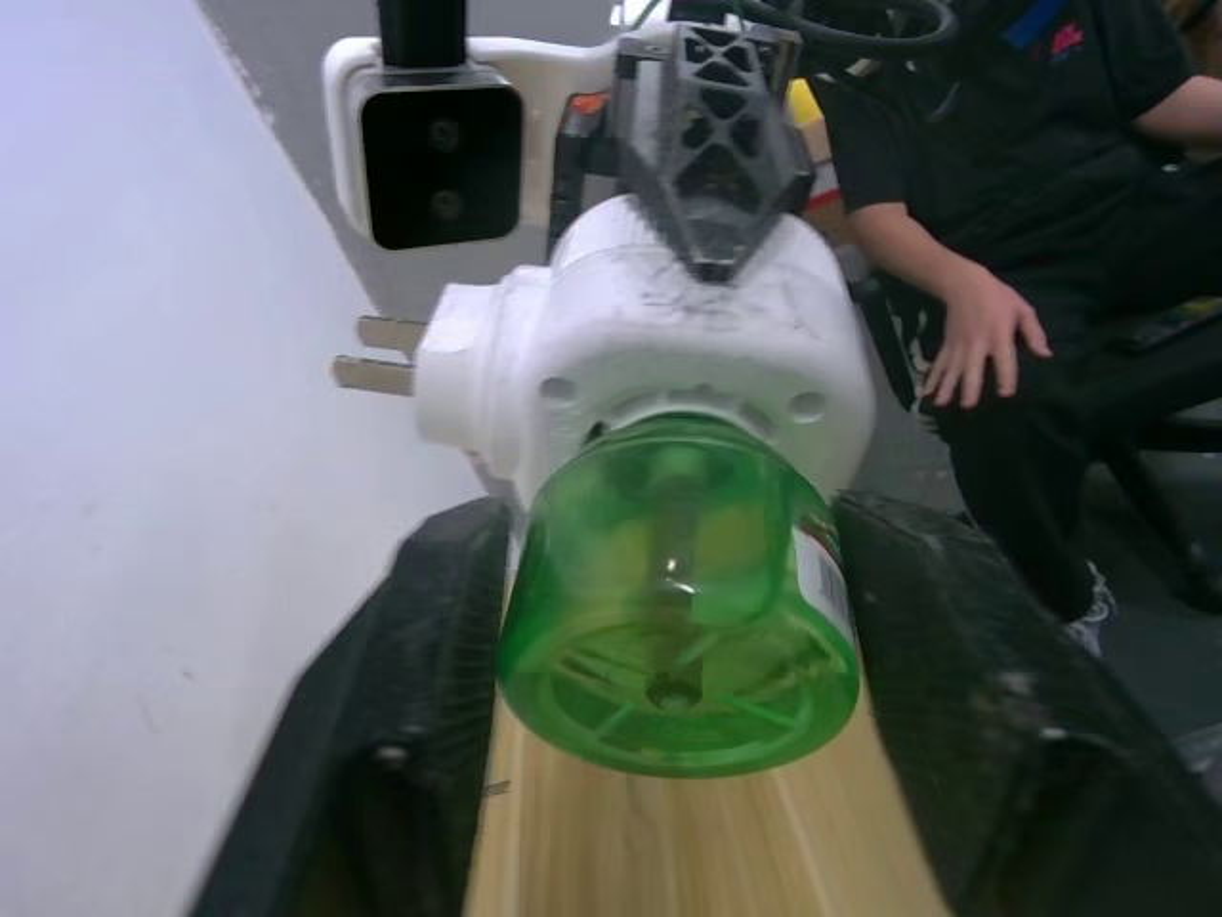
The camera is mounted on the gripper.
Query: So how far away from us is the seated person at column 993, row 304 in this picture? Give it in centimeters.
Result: 85.4 centimeters
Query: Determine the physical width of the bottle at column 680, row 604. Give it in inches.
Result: 1.4 inches
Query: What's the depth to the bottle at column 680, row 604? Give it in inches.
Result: 2.9 inches
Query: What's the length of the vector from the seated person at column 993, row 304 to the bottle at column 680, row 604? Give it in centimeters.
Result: 91.5 centimeters
